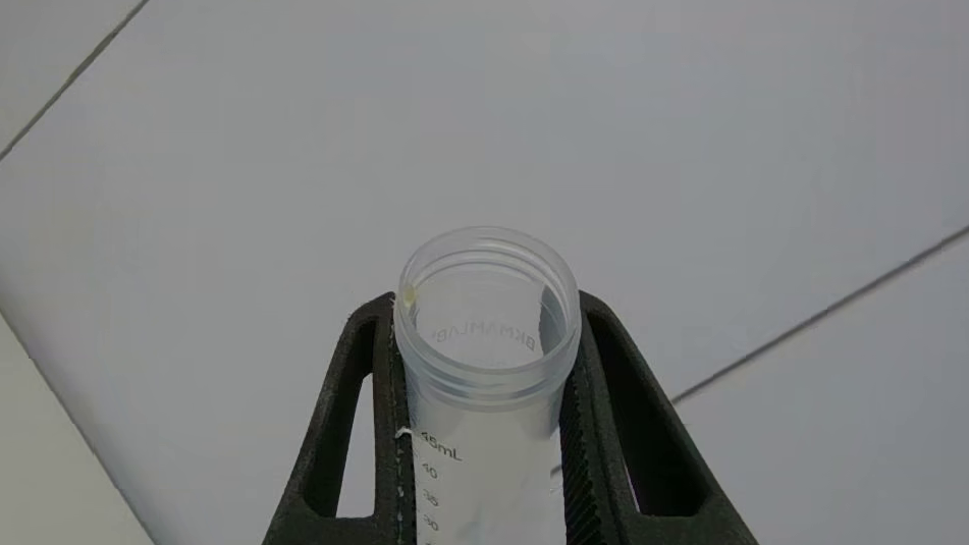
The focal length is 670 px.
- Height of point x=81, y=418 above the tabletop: 0.0 inches
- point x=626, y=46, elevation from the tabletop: 17.4 inches
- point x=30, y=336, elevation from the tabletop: 0.0 inches
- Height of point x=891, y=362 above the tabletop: 17.9 inches
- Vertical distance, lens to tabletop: 14.7 inches
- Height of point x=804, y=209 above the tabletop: 18.3 inches
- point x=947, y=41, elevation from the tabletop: 21.9 inches
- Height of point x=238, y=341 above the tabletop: 5.6 inches
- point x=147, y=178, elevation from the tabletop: 6.2 inches
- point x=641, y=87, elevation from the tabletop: 17.1 inches
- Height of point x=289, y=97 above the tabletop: 10.7 inches
